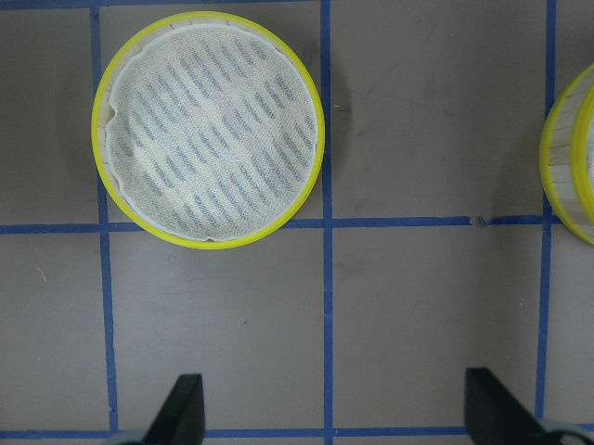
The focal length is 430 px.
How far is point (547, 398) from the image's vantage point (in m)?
0.483

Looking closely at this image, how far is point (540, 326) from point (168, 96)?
0.468 meters

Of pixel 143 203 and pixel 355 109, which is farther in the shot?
pixel 355 109

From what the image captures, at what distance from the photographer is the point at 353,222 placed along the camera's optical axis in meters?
0.466

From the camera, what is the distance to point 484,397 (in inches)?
5.14

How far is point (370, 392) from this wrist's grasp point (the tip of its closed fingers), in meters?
0.356

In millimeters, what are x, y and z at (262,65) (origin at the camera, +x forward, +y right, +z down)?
(422, -40, -152)

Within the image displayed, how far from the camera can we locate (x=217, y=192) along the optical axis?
0.436 m

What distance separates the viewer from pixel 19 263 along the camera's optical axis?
0.472 m

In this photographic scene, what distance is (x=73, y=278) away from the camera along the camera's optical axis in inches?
18.63

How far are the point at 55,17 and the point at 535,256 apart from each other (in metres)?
0.575

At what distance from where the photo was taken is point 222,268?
0.471 meters

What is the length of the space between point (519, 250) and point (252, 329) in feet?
1.002

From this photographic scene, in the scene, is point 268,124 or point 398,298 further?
point 398,298

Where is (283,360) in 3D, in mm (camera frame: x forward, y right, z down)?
(480, -21, 157)

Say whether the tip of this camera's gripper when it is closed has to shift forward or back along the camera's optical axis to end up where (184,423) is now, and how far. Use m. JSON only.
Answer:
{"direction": "back", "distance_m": 0.039}

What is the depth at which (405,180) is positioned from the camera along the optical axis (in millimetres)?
462

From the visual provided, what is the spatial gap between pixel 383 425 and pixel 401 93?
37.0 centimetres

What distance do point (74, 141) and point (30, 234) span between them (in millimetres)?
114

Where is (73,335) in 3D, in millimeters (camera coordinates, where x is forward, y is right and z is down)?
(479, -256, 130)

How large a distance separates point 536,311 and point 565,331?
4.0 cm

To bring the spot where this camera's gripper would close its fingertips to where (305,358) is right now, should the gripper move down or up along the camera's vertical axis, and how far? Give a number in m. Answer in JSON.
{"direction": "down", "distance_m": 0.095}

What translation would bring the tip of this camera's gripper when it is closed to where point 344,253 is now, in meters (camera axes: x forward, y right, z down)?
(0.310, 0.035, -0.023)

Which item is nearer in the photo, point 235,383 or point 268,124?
point 268,124

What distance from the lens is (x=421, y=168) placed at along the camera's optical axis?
18.14 inches
